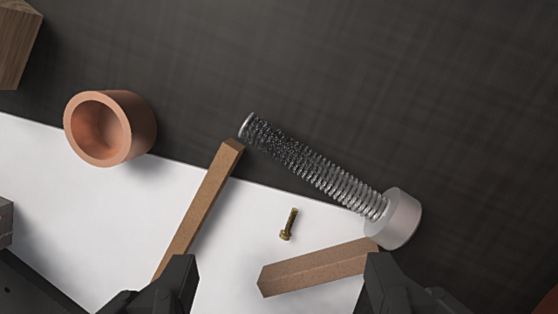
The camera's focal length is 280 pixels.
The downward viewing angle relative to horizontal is 72°.
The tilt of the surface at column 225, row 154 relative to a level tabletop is 0°.
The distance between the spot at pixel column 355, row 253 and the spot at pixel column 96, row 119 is 177 mm.
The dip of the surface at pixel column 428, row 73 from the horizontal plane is 0°.
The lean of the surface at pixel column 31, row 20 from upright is 0°.
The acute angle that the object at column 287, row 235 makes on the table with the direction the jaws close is 71°.
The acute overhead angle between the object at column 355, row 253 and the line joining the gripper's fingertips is 24°.
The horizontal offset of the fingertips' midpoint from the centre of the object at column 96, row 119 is 124 mm.
